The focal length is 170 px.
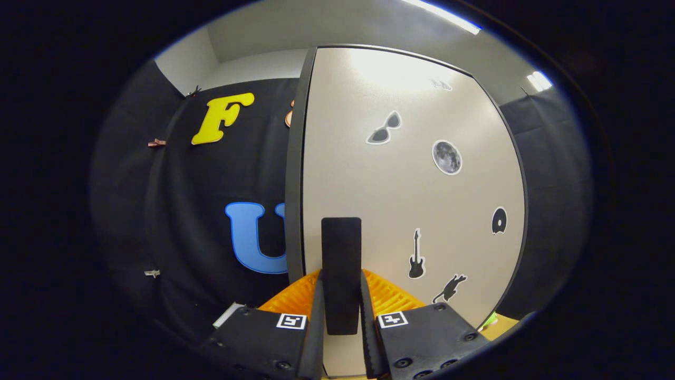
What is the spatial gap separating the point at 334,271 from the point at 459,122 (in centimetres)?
25.8

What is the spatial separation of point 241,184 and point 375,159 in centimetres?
56.5

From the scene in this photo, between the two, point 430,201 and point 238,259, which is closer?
point 430,201

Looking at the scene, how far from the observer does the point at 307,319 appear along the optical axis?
62 mm

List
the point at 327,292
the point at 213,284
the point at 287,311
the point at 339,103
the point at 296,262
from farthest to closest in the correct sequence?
the point at 213,284 → the point at 339,103 → the point at 296,262 → the point at 327,292 → the point at 287,311

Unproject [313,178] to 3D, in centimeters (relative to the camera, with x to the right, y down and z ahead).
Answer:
(-2.4, -1.6, 15.9)

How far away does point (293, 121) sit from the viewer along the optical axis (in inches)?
6.70

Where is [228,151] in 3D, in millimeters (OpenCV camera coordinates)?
(-448, -193, 559)

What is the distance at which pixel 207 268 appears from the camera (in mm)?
489

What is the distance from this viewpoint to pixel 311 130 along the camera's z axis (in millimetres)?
167

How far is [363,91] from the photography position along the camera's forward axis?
0.579 ft

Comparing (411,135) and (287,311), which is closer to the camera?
(287,311)

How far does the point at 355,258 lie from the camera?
0.112 m

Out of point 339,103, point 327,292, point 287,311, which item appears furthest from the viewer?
point 339,103

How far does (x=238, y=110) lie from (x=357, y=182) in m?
0.765

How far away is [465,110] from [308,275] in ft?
1.075

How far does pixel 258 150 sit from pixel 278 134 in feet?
0.361

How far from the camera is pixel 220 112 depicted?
0.566 m

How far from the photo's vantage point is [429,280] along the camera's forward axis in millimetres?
146

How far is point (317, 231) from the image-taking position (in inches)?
5.99

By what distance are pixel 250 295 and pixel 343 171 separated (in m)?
0.715

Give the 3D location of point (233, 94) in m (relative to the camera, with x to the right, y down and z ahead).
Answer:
(-0.537, -0.576, 0.593)

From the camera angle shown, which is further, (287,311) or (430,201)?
(430,201)
